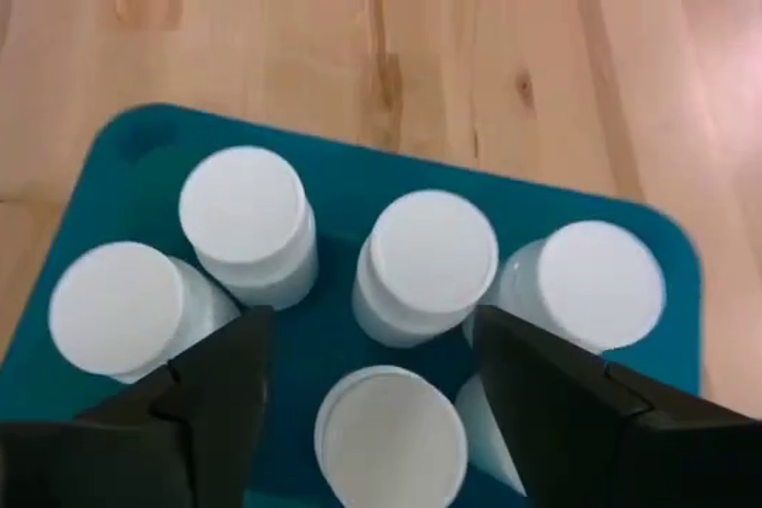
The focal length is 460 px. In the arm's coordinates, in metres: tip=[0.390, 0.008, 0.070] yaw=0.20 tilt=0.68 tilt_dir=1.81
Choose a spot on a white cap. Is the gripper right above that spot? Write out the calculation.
White cap: at (391, 449)
Spot straight below the gripper: (373, 359)
Error right in the picture ≈ 0.001 m
Error up in the picture ≈ -0.028 m
Picture right, in the arm's axes = (cos(yaw), sin(yaw)) = (cos(0.20), sin(0.20)) = (0.980, 0.199)
Picture up, in the arm's axes = (-sin(yaw), cos(yaw)) = (-0.199, 0.980)
Move = error right × picture right + error up × picture up = 0.001 × (0.980, 0.199) + (-0.028) × (-0.199, 0.980) = (0.007, -0.027) m
Goal = tip + move = (0.390, 0.008) + (0.007, -0.027) = (0.397, -0.019) m
Length of the move = √(0.007² + (-0.027)²) = 0.028 m
Lined up (within 0.02 m)? 0.028 ≥ 0.02, so no
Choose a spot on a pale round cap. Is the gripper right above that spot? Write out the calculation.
Pale round cap: at (435, 251)
Spot straight below the gripper: (373, 359)
Error right in the picture ≈ 0.015 m
Error up in the picture ≈ 0.023 m
Picture right, in the arm's axes = (cos(yaw), sin(yaw)) = (cos(0.20), sin(0.20)) = (0.980, 0.199)
Picture up, in the arm's axes = (-sin(yaw), cos(yaw)) = (-0.199, 0.980)
Move = error right × picture right + error up × picture up = 0.015 × (0.980, 0.199) + 0.023 × (-0.199, 0.980) = (0.010, 0.026) m
Goal = tip + move = (0.390, 0.008) + (0.010, 0.026) = (0.400, 0.034) m
Length of the move = √(0.010² + 0.026²) = 0.028 m
Lined up (within 0.02 m)? 0.028 ≥ 0.02, so no
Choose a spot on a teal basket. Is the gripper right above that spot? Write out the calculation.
Teal basket: at (153, 143)
Spot straight below the gripper: (373, 359)
Error right in the picture ≈ -0.071 m
Error up in the picture ≈ 0.062 m
Picture right, in the arm's axes = (cos(yaw), sin(yaw)) = (cos(0.20), sin(0.20)) = (0.980, 0.199)
Picture up, in the arm's axes = (-sin(yaw), cos(yaw)) = (-0.199, 0.980)
Move = error right × picture right + error up × picture up = -0.071 × (0.980, 0.199) + 0.062 × (-0.199, 0.980) = (-0.082, 0.047) m
Goal = tip + move = (0.390, 0.008) + (-0.082, 0.047) = (0.308, 0.055) m
Length of the move = √((-0.082)² + 0.047²) = 0.095 m
Lined up (within 0.02 m)? 0.095 ≥ 0.02, so no
